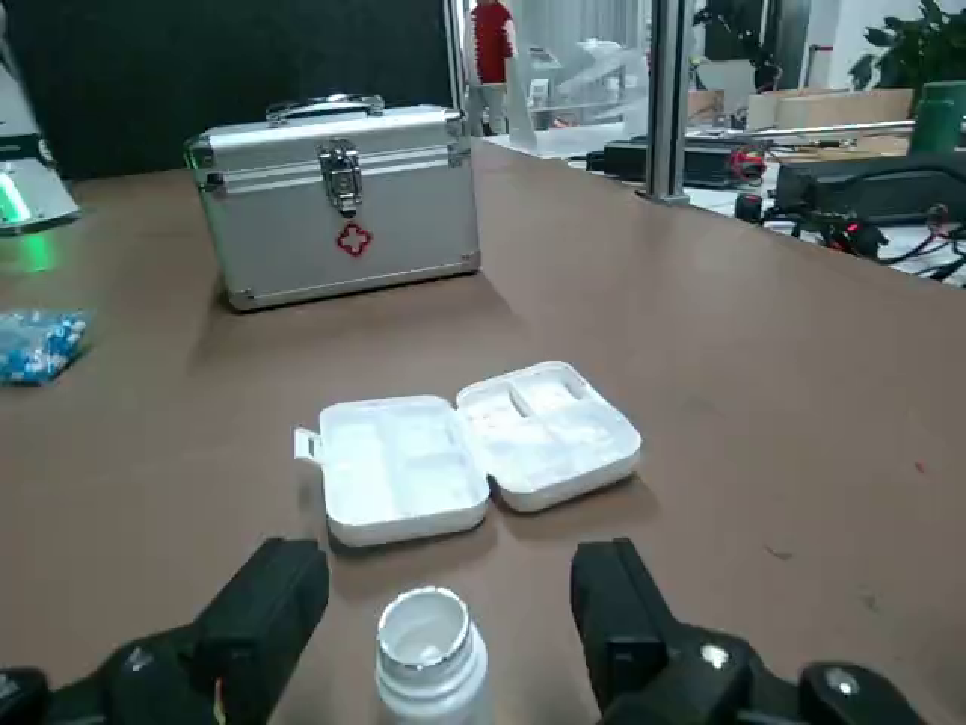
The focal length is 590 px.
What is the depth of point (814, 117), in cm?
118.8
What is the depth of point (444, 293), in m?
0.562
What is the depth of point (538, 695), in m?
0.198
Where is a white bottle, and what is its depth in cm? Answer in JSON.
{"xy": [430, 657], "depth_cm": 16.8}
